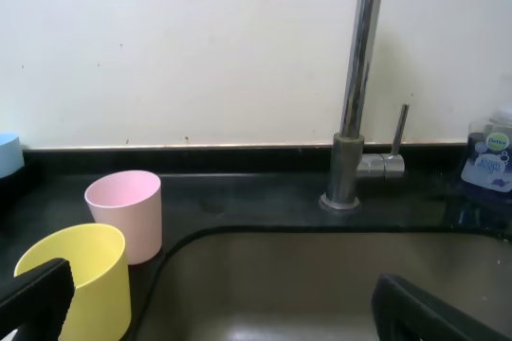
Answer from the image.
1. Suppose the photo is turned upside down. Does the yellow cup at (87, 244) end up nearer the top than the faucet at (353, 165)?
yes
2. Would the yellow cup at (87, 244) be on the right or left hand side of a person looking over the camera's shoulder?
left
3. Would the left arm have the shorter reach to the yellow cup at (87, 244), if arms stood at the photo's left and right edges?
yes
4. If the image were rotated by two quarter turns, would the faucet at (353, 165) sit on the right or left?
left
